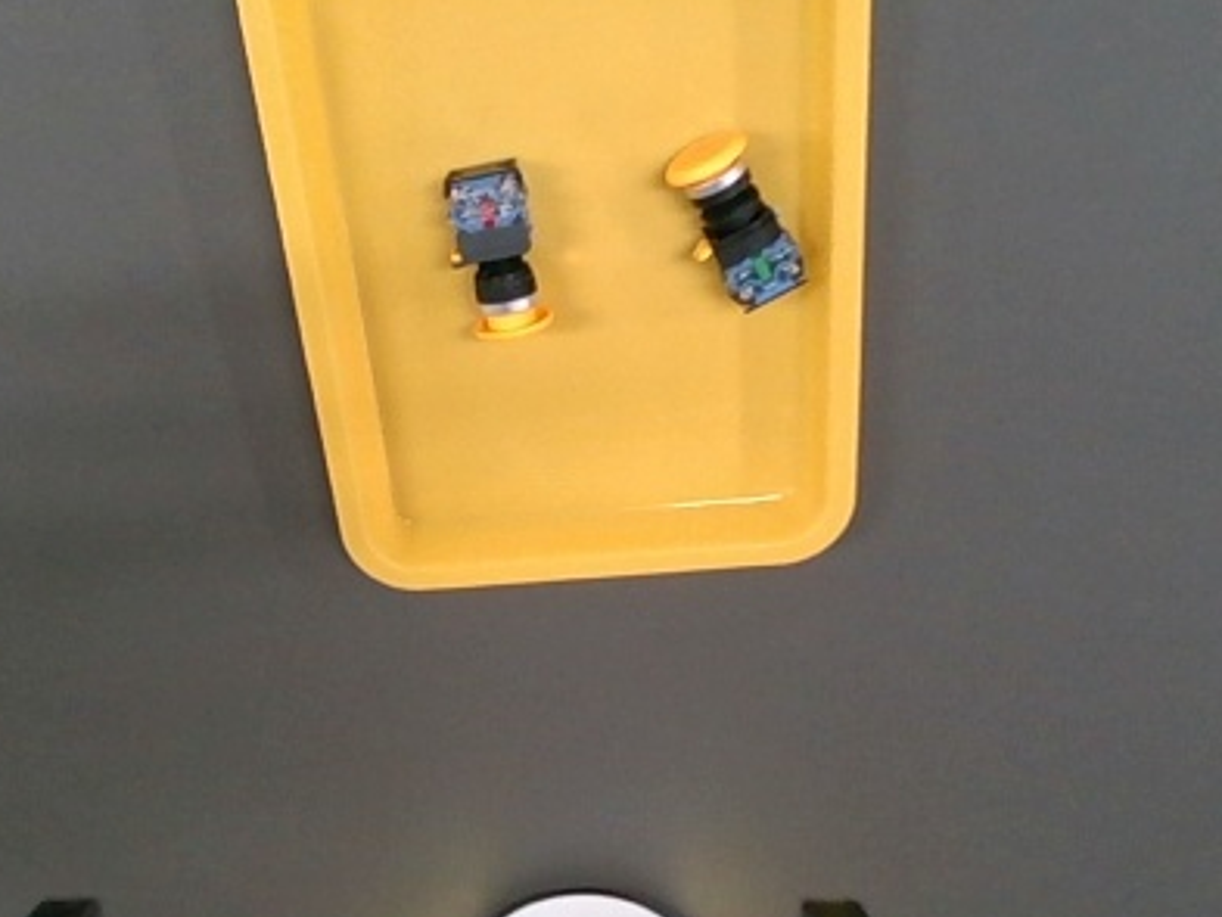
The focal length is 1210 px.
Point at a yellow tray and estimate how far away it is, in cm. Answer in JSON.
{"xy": [564, 486], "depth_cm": 64.3}
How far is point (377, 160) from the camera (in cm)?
56.5
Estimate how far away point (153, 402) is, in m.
0.631
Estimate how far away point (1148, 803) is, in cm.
73.3
